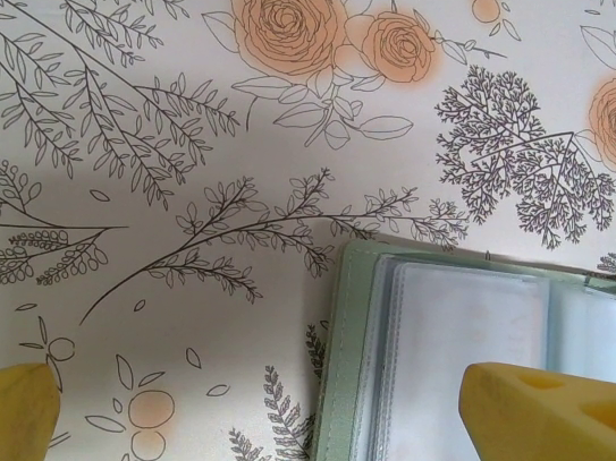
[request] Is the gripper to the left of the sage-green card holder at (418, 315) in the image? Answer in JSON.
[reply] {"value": true}
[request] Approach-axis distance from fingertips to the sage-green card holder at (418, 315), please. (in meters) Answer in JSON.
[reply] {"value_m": 0.041}
